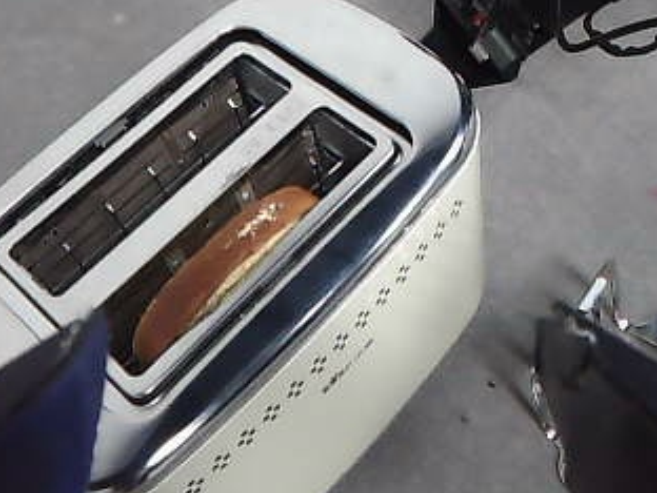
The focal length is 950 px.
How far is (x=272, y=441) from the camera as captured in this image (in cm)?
40.9

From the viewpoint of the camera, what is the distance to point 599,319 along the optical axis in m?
0.544

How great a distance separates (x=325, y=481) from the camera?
487 millimetres

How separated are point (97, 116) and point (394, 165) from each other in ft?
0.470

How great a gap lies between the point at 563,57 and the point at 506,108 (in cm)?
5.8

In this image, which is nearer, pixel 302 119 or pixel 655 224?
pixel 302 119

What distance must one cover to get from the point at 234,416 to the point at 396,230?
9.7 cm

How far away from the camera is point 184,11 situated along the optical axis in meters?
0.712

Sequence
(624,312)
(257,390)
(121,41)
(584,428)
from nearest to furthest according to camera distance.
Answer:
(584,428)
(257,390)
(624,312)
(121,41)

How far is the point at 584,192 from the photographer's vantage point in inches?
23.14

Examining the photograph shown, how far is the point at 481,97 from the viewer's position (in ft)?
2.084

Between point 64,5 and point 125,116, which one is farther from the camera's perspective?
point 64,5

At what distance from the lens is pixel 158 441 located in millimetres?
358

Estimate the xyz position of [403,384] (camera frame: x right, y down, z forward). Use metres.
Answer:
(0.038, 0.069, 0.495)

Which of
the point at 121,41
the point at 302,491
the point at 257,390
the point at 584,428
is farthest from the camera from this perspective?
the point at 121,41

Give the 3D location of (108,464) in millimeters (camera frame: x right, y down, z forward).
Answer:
(-80, 78, 357)

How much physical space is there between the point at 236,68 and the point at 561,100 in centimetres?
26.4

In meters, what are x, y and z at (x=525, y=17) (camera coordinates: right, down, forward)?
(0.108, -0.125, 0.515)

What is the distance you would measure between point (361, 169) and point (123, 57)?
1.161 feet

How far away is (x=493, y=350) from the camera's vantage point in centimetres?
54.6

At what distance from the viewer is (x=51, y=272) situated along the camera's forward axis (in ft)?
1.353

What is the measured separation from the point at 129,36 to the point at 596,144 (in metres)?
0.348

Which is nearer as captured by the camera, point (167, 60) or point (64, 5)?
point (167, 60)
